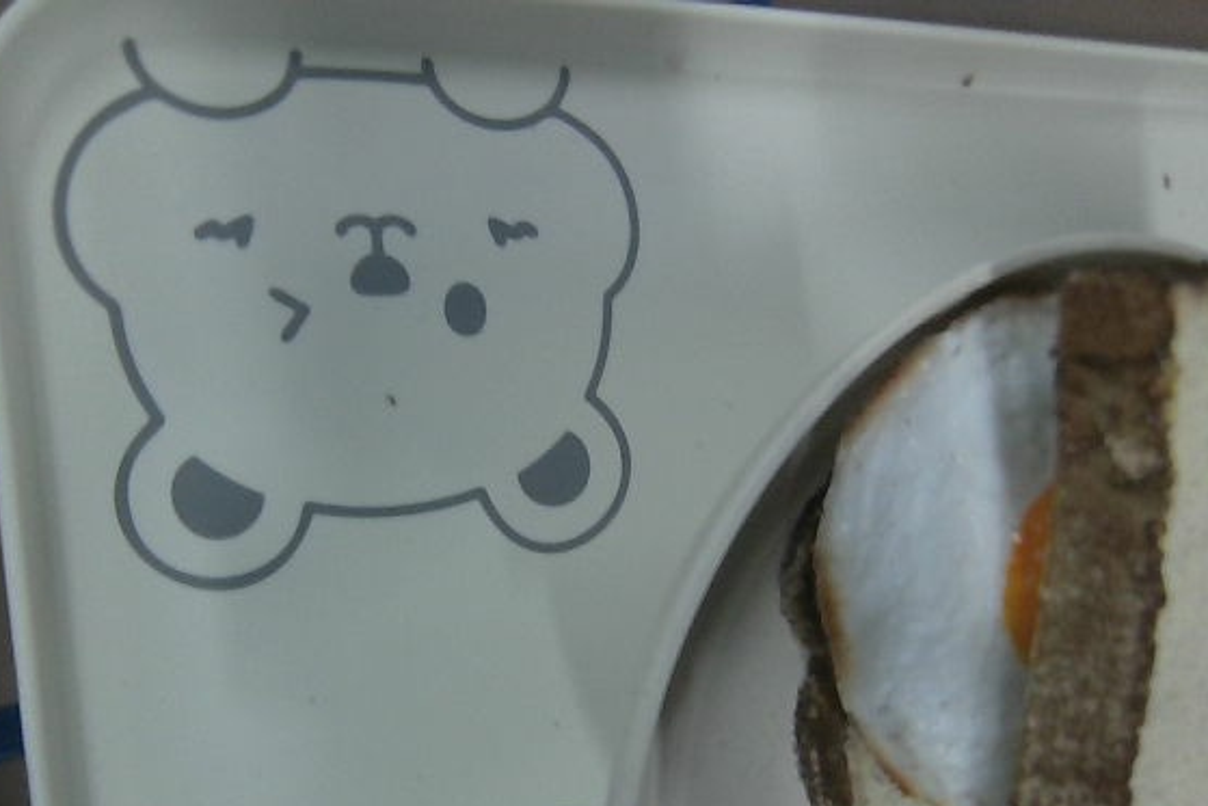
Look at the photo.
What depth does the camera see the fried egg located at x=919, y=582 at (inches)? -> 6.7 inches
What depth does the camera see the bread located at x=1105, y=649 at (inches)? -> 6.1 inches
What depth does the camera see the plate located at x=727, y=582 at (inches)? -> 7.2 inches
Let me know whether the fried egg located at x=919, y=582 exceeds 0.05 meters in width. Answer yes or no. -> no
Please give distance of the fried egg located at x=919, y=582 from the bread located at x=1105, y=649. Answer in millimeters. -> 29 millimeters
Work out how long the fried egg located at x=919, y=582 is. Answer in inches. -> 3.1 inches
